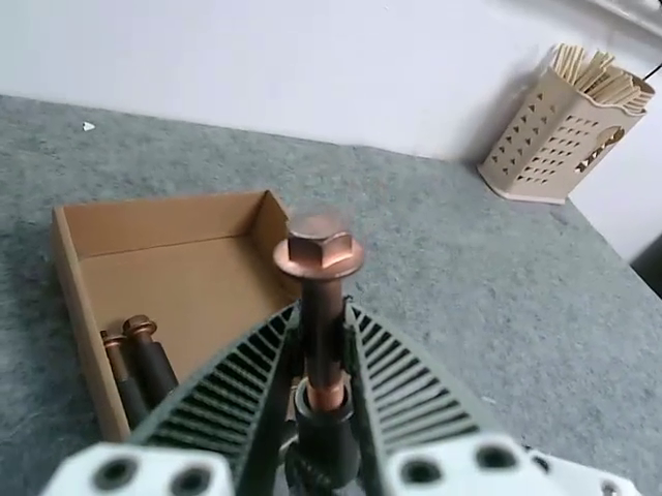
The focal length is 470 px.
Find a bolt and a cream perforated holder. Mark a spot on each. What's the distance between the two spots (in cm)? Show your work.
Bolt: at (319, 269), depth ~ 10.8 cm
Cream perforated holder: at (548, 135), depth ~ 57.6 cm
Offset in the image plane ~ 30.5 cm
Depth offset = 57.6 - 10.8 = 46.8 cm
Total distance = sqrt(offset in the image plane**2 + depth offset**2) = sqrt(30.5**2 + 46.8**2) = 55.9 cm
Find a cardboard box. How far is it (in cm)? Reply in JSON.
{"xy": [156, 221], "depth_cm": 32.4}
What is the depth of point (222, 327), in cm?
31.8
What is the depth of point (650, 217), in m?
0.924
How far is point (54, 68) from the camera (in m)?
0.394
